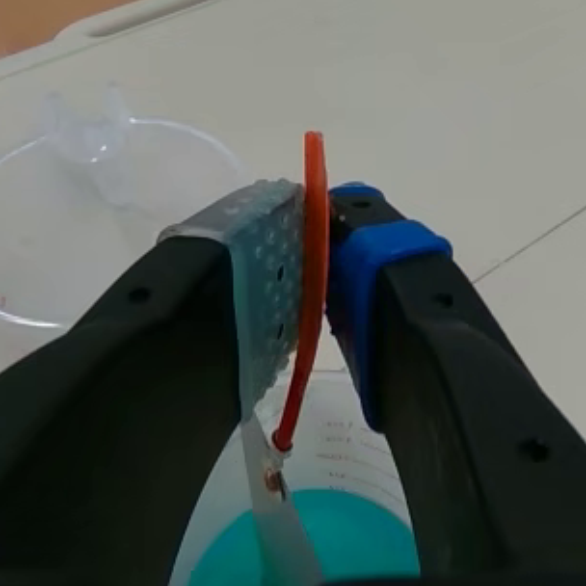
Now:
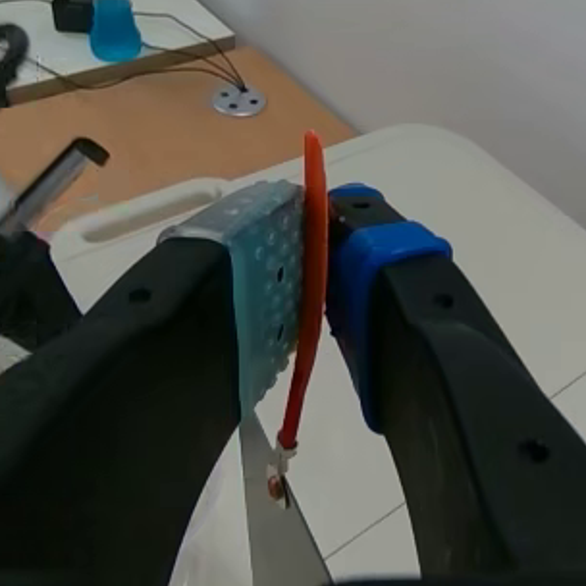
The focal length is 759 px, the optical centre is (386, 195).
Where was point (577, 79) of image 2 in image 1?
out of view
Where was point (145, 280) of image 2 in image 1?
on the gripper
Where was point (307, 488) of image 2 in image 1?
hidden
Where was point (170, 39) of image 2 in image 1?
out of view
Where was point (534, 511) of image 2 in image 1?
on the gripper
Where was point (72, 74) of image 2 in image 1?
out of view
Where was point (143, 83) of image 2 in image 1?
out of view
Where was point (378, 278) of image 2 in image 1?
on the gripper
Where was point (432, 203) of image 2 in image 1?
out of view
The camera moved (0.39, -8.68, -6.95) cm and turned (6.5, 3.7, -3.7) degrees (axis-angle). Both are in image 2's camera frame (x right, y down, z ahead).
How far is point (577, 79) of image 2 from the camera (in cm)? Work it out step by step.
Match in image 1: out of view, so can't triangulate
Depth by eye ≈ 72.6 cm
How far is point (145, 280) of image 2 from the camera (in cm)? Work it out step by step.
Match in image 1: it moves with the camera, so can't triangulate
Depth by eye ≈ 9.2 cm
